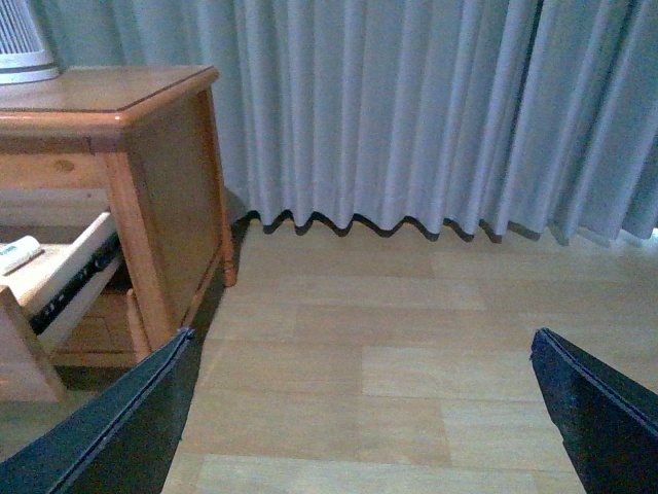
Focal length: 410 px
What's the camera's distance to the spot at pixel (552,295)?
0.988 metres.
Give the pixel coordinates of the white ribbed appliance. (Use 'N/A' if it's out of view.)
(26,46)
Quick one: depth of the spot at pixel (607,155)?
1.042 metres.
